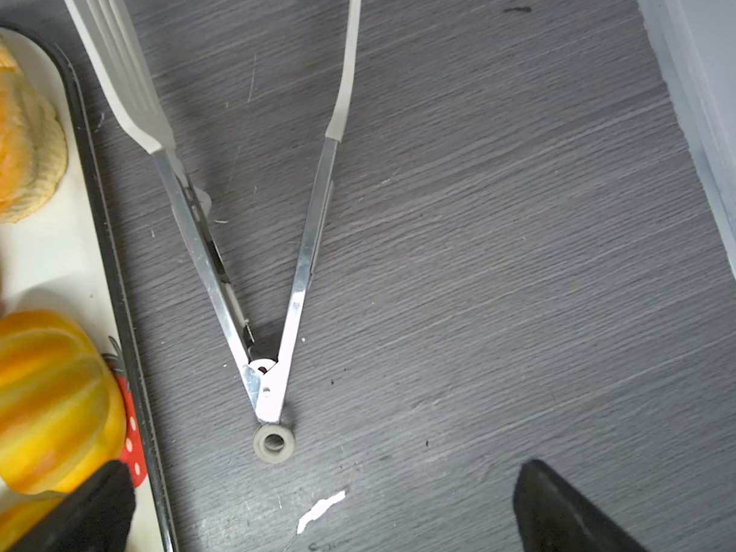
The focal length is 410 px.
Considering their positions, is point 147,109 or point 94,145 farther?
point 94,145

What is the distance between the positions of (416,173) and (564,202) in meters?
0.09

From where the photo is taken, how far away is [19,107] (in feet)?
0.57

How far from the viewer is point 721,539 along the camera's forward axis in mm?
277

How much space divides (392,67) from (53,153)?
0.643 ft

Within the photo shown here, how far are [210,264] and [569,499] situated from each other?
17.1 centimetres

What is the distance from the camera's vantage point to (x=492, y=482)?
0.844 ft

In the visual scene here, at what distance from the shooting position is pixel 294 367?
0.24 meters

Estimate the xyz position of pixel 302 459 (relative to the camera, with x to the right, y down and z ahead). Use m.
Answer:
(-0.040, 0.100, 0.242)

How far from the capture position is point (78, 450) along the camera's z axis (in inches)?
7.47

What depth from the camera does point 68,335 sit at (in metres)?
0.20

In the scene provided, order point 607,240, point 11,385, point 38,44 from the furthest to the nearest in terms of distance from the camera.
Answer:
point 607,240 → point 38,44 → point 11,385

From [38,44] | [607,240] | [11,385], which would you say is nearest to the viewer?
[11,385]

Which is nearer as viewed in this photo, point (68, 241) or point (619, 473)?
point (68, 241)

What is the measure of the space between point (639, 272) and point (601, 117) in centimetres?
9.1

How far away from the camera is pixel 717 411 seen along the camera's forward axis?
27.4 cm

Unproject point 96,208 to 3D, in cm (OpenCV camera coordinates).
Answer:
(-14.9, -3.5, 20.5)

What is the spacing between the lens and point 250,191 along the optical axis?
0.23 meters

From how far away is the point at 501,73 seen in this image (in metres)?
0.25

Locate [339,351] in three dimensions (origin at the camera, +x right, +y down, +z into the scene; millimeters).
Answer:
(-19, 41, 242)

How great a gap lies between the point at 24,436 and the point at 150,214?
11.8 centimetres

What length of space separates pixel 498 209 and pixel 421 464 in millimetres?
148

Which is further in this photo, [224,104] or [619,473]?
[619,473]
